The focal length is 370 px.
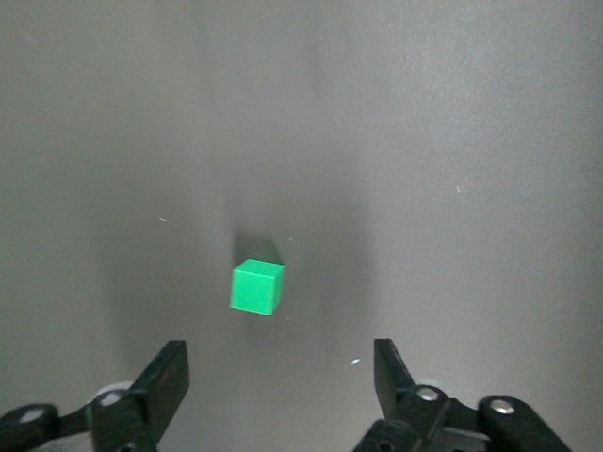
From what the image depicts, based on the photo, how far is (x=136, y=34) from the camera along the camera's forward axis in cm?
31.8

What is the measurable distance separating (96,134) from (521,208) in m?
0.380

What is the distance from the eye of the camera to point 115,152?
0.345 m

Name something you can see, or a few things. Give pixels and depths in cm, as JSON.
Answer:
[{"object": "green cube", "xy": [256, 287], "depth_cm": 30.4}]

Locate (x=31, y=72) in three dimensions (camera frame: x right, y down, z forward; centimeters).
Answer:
(-26.1, -15.1, 34.6)

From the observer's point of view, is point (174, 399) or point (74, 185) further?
point (74, 185)

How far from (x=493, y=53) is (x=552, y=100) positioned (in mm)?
55

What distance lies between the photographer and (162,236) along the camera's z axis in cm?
35.3

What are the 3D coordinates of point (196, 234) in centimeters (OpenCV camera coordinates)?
(-10.2, 0.5, 34.5)

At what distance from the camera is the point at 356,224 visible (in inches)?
12.30

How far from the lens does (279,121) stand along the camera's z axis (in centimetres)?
30.8

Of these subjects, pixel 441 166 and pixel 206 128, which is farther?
pixel 206 128

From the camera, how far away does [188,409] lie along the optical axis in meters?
0.387

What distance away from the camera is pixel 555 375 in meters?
0.303

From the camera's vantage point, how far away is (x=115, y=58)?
327 millimetres

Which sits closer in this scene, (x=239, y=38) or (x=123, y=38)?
(x=239, y=38)

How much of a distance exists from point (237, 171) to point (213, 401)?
24.0 centimetres

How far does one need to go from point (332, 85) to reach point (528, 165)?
0.164 meters
